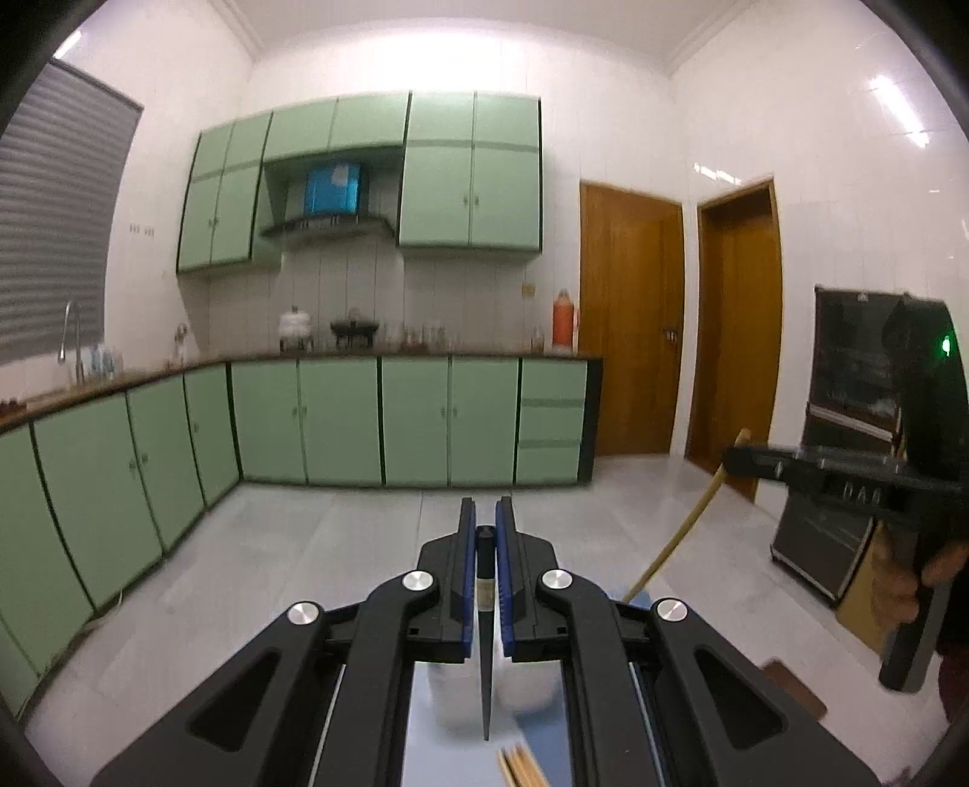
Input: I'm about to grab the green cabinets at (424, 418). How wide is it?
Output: roughly 1.2 feet
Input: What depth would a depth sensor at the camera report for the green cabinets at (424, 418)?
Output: roughly 6.4 feet
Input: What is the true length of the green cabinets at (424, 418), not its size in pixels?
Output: roughly 2.3 feet
